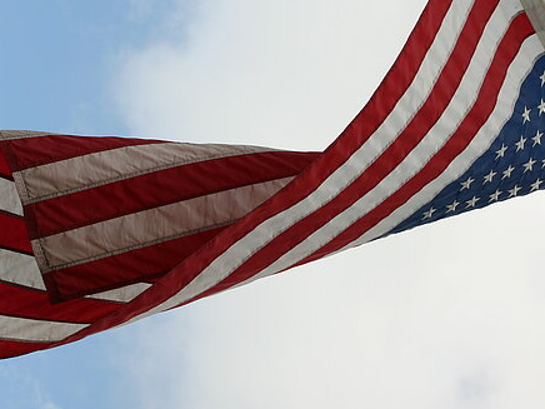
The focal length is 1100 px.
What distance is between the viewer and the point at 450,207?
30.2ft

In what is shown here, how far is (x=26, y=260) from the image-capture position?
34.3ft

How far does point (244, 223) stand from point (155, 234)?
6.80ft

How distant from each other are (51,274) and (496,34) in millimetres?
4218

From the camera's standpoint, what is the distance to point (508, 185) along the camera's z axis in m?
9.26

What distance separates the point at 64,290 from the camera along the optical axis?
9535 mm

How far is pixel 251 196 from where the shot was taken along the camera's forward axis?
10.2 meters

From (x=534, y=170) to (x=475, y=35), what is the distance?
139 cm

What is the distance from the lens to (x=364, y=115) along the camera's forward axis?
8.11 metres

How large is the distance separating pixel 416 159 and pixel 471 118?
572mm

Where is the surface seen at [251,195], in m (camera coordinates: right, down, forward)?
(-0.19, -0.08, 10.17)

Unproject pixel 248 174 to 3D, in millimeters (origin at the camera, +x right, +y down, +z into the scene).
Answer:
(-226, -278, 10199)

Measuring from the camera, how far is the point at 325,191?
8161 mm

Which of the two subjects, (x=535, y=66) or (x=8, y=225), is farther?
(x=8, y=225)

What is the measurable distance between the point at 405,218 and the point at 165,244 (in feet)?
7.35

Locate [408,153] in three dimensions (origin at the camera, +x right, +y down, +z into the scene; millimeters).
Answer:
(1034, -391, 8430)

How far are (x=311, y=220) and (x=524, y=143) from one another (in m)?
1.97

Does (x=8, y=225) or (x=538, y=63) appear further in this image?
(x=8, y=225)

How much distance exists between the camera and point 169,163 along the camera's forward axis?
10.1 metres

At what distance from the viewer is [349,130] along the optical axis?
8048 mm
